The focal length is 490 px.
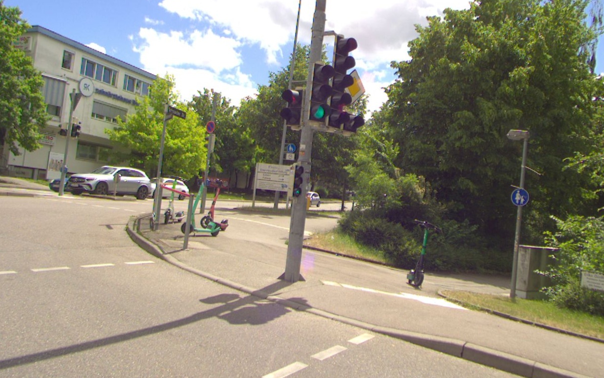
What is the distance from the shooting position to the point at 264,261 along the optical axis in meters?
8.76

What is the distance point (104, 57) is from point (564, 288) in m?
40.2

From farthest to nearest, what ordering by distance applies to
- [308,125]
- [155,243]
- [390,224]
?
[390,224] > [155,243] > [308,125]

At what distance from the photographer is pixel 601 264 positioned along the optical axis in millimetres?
11741

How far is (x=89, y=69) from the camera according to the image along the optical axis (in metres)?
44.9

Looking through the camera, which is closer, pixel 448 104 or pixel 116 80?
pixel 448 104

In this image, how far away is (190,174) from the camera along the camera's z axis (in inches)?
1795

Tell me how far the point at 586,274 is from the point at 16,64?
34.0 metres

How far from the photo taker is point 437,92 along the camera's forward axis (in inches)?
858

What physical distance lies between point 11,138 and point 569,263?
30890 mm

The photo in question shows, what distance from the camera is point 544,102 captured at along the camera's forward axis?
70.7 ft

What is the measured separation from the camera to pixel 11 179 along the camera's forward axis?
32986 mm

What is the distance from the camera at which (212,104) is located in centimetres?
5793

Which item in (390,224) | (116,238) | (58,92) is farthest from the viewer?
(58,92)

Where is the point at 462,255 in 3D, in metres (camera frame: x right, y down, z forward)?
(6.21, 2.46, 18.89)

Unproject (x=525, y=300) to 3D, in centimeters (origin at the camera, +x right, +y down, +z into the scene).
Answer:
(513, 246, 1113)

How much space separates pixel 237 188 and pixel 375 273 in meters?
52.7

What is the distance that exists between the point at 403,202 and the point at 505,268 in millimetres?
6145

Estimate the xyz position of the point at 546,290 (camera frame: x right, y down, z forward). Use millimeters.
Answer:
(6504, 2591, 12874)

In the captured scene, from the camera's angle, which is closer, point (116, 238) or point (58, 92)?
point (116, 238)

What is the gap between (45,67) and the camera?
36.9m

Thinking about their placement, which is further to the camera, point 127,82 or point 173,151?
point 127,82

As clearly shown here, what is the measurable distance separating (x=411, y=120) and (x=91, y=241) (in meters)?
15.8
